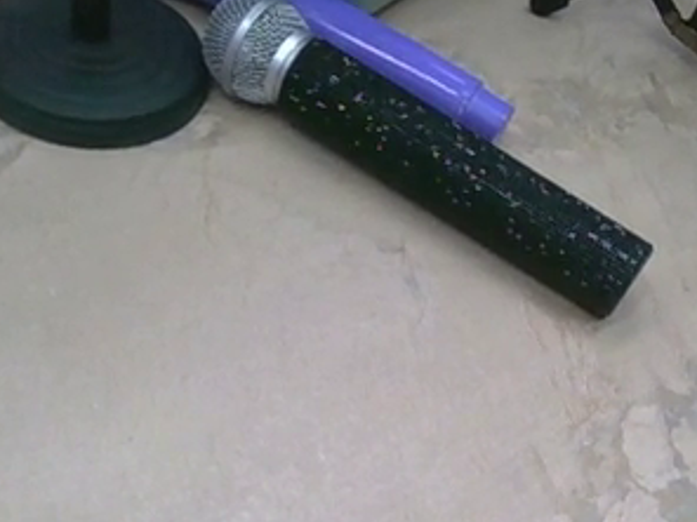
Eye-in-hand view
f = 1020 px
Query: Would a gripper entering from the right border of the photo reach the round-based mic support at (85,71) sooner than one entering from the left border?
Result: no
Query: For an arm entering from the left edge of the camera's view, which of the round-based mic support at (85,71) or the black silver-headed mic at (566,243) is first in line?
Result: the round-based mic support
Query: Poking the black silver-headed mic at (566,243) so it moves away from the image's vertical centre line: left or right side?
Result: left
